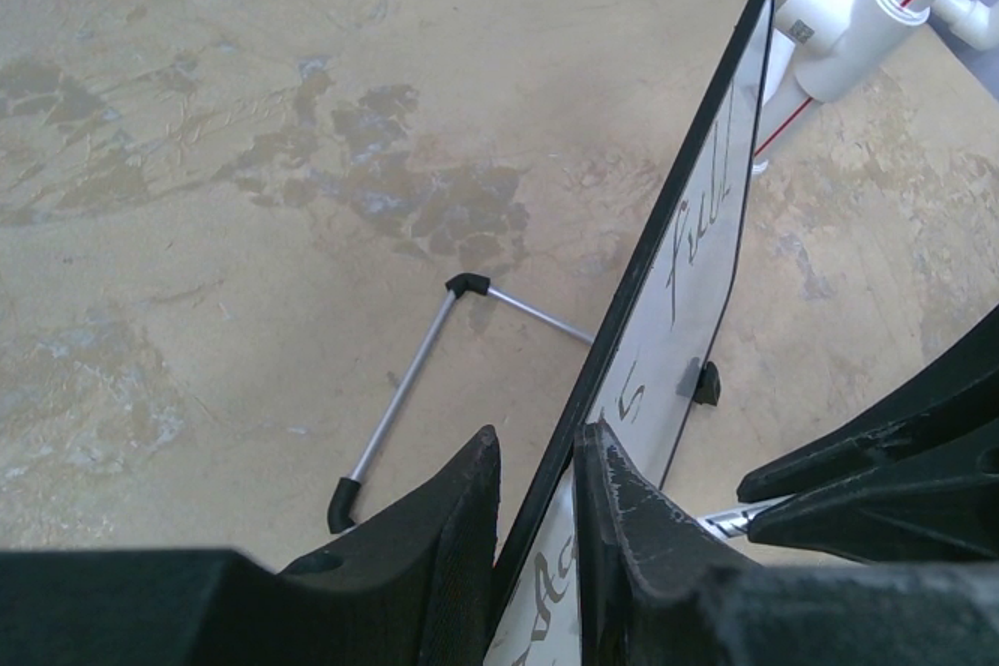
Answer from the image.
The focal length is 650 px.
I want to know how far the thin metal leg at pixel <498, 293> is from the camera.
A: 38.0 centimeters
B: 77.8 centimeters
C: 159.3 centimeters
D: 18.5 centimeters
A
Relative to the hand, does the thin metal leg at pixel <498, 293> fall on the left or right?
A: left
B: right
A
